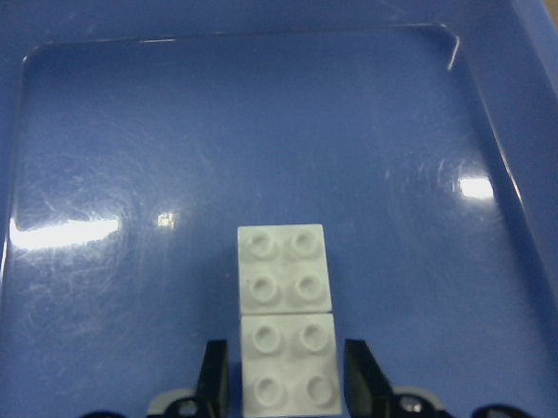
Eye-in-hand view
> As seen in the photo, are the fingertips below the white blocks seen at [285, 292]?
Yes.
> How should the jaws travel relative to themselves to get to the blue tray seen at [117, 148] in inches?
3 inches to the left, 3 inches up, 2 inches forward.
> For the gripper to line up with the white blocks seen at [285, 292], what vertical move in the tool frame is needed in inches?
1 inch up.
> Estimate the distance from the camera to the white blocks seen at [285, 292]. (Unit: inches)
6 inches.
